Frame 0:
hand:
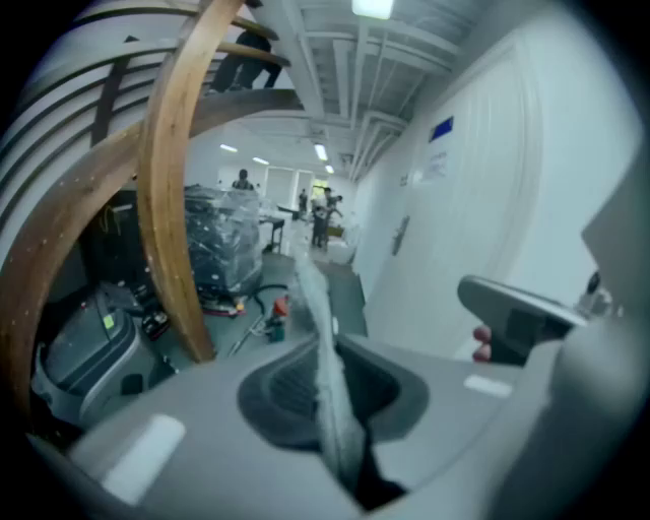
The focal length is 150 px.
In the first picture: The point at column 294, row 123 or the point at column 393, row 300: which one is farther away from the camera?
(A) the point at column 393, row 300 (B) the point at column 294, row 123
B
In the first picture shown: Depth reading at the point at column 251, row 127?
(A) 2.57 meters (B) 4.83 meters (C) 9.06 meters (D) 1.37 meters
A
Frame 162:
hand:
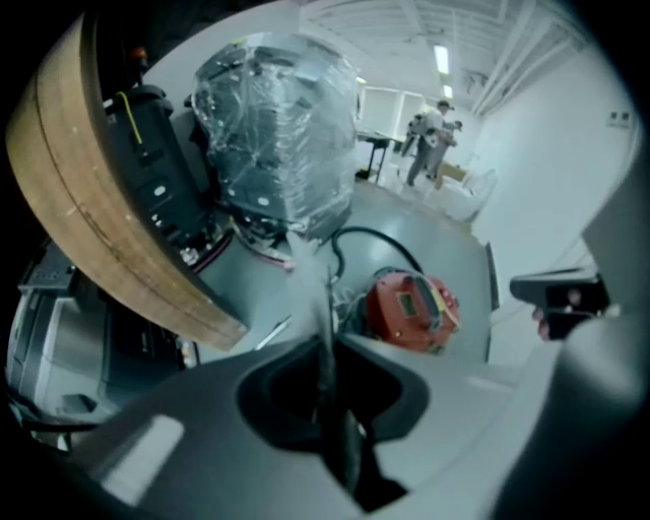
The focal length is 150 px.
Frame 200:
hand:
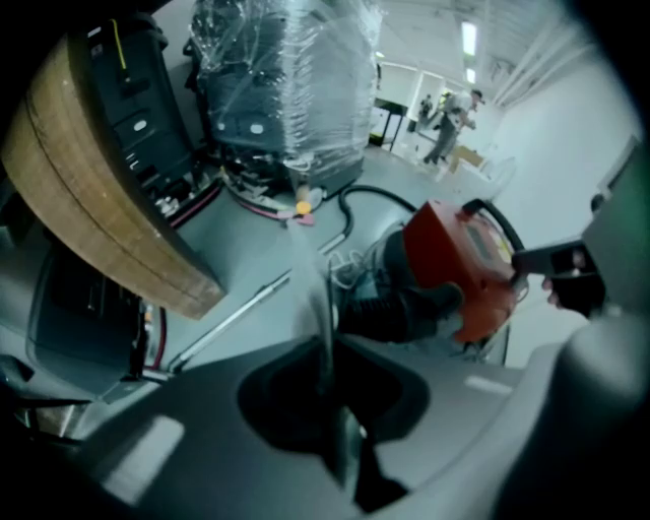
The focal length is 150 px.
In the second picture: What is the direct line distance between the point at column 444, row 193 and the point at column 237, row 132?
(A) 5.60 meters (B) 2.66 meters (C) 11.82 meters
B
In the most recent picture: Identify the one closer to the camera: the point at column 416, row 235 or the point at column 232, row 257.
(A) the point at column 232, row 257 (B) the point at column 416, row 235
B
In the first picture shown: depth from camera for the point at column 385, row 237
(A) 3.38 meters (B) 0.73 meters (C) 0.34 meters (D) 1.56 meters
D
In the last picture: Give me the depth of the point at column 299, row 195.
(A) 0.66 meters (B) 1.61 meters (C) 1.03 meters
A
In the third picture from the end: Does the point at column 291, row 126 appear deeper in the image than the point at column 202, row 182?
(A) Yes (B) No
A
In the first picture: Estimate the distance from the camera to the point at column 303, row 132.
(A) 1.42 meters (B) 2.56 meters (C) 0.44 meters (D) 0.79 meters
B
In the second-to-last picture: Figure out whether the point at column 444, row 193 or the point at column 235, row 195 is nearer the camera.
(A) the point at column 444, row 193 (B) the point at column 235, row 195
B
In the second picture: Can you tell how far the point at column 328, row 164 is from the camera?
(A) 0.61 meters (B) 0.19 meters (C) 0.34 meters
A
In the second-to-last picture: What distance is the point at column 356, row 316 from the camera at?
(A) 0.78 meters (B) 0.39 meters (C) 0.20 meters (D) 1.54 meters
B
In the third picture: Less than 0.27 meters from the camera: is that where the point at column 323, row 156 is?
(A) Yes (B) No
B
